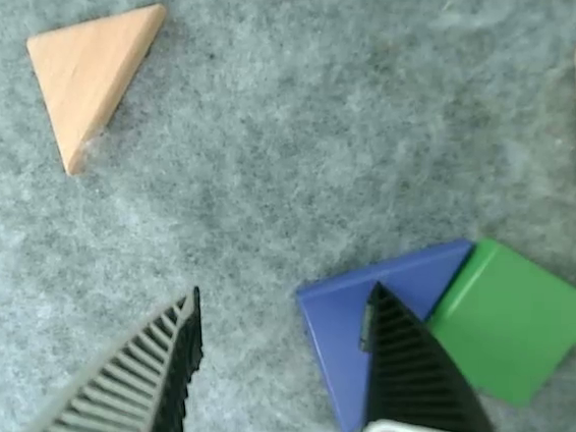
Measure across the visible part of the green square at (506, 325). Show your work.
Physical size ≈ 3.5 cm
Opposite edges: (449, 289), (559, 360)
Apparent size = sqrt((559 - 449)^2 + (360 - 289)^2) = 131 px
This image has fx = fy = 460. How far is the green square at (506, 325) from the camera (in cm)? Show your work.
Depth = focal length * physical size / apparent size = 460 * 3.5 / 131 = 12.3 cm
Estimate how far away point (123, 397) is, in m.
0.088
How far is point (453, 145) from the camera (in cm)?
12.2
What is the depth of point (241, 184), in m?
0.128
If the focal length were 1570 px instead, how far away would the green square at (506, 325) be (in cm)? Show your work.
Depth = focal length * physical size / apparent size = 1570 * 3.5 / 131 = 41.9 cm
